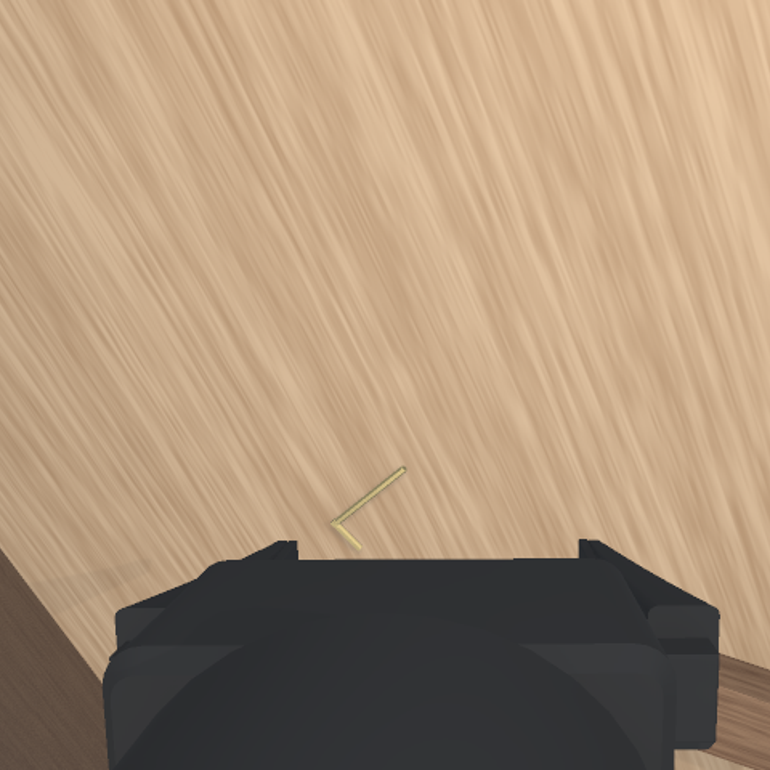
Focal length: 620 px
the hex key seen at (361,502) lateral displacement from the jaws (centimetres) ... left 4.8
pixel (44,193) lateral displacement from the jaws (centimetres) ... left 18.9
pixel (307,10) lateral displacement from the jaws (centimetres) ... left 5.4
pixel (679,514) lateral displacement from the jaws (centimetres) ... right 10.4
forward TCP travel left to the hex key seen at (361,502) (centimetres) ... 14.9
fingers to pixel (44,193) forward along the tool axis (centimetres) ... 14.0
